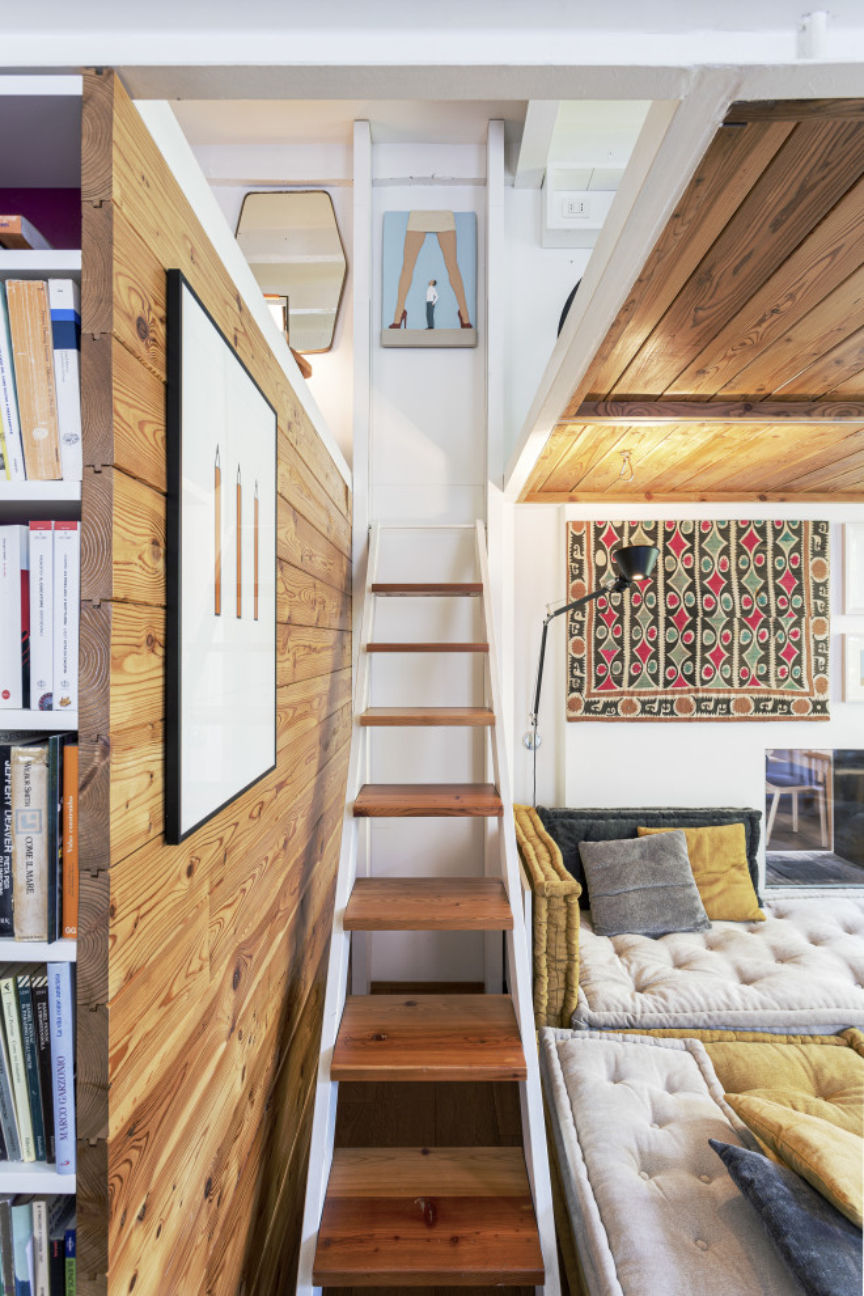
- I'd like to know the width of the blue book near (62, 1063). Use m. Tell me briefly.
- Probably around 0.03 metres.
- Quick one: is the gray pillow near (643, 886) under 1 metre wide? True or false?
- True.
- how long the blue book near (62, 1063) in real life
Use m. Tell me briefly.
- Looks like 0.27 metres.
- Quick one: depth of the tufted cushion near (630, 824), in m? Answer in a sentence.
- It's roughly 2.92 metres from the lens.
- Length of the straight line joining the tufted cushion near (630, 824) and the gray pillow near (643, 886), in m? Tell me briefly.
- Close to 0.26 metres.
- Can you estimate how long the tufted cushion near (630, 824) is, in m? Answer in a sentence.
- It measures roughly 0.75 metres.
